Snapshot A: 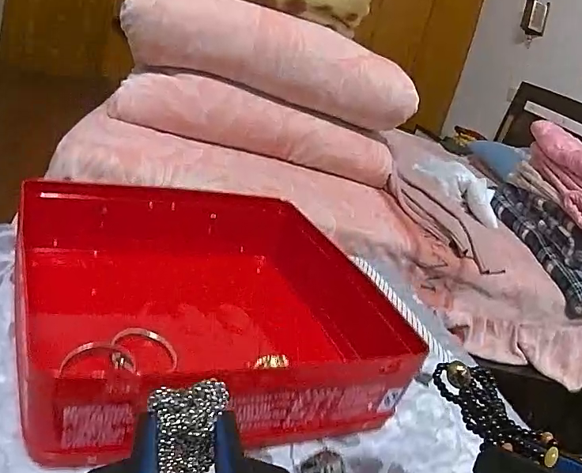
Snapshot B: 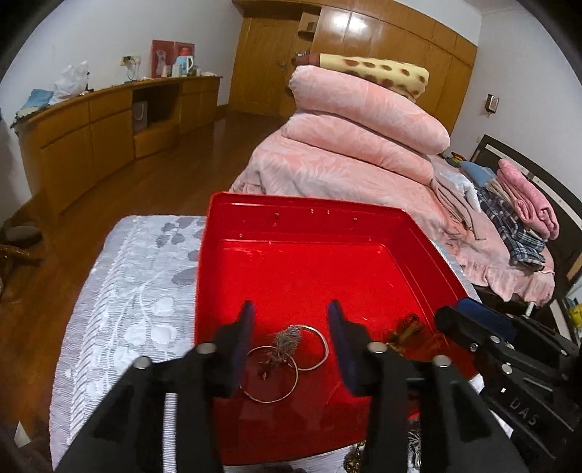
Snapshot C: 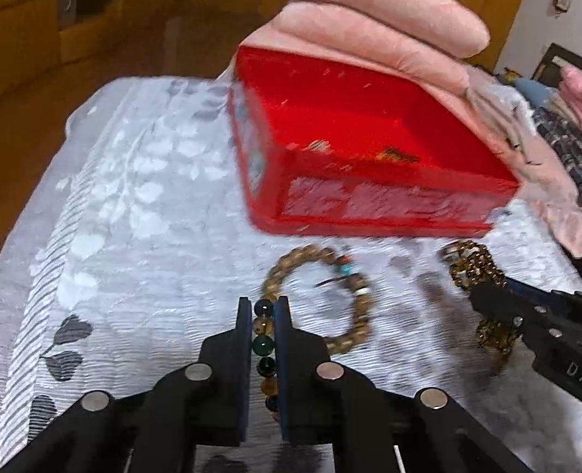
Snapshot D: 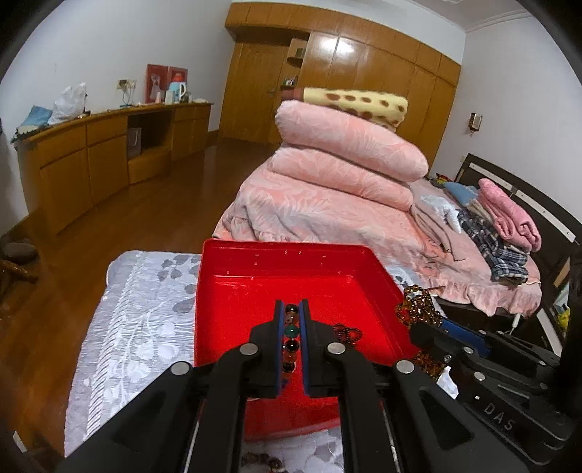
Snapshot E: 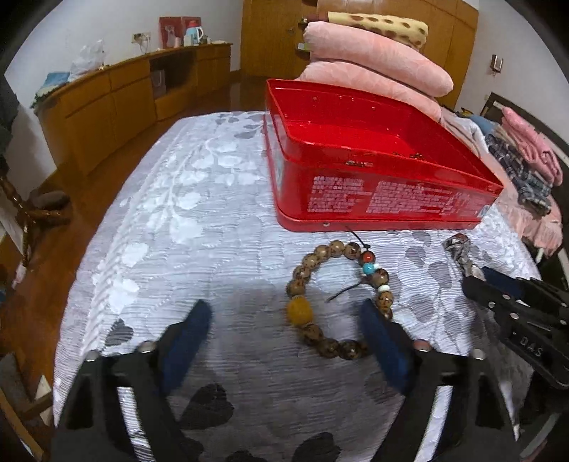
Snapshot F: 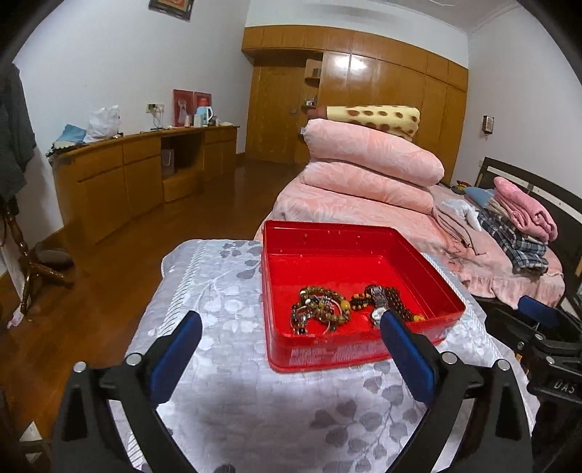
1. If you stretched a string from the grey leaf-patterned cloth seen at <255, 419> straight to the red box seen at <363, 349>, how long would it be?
126 mm.
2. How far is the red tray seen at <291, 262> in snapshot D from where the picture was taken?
326 mm.
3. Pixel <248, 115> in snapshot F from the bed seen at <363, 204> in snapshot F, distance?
3536 mm.
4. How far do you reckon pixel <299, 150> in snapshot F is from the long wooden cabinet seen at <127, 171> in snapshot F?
2839 mm.
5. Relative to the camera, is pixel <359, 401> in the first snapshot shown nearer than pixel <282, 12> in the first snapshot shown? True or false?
True.
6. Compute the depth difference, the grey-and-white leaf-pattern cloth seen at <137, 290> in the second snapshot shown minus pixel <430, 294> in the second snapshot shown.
-49 mm.
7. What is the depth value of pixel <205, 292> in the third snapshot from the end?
249 mm.
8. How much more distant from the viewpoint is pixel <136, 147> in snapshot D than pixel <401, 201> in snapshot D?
455 mm.
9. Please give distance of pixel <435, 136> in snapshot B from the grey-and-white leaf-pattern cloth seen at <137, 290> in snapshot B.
949 mm.
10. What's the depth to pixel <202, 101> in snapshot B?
1831 mm.
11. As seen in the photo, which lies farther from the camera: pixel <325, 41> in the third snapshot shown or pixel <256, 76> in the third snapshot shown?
Pixel <325, 41> in the third snapshot shown.
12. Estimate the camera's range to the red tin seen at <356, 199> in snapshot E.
137 mm.
